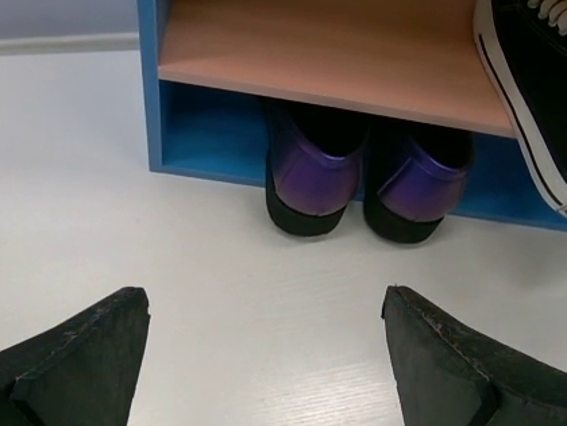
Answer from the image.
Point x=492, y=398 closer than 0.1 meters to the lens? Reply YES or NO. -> YES
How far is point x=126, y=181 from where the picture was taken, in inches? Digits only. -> 19.5
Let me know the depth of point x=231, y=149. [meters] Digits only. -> 0.522
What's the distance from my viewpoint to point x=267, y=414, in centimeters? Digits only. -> 41.6
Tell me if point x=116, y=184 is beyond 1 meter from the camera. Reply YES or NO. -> NO
